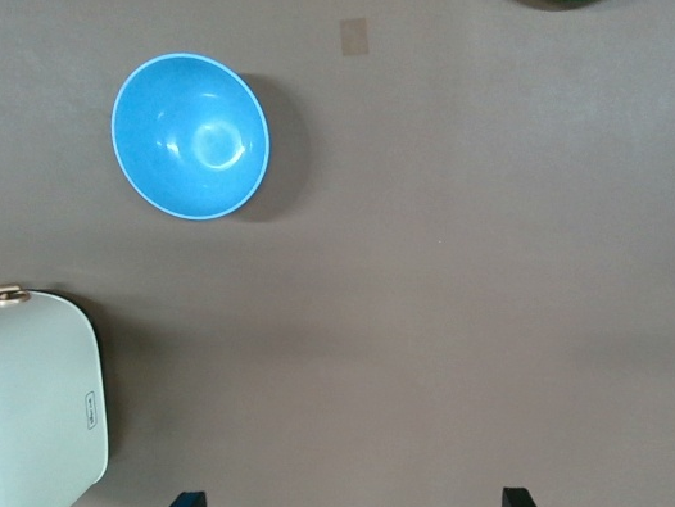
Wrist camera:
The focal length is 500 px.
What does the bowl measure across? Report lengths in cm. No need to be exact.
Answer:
Somewhere near 13 cm.
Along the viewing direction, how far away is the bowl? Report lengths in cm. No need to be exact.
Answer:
About 46 cm from the camera.
